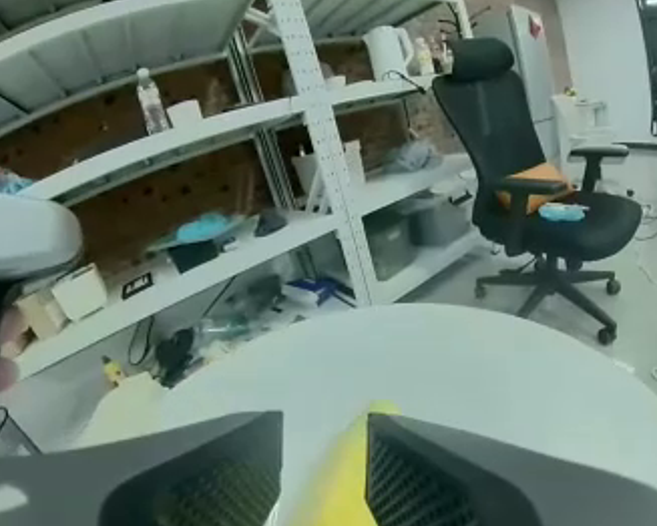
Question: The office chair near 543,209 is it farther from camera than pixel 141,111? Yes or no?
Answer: no

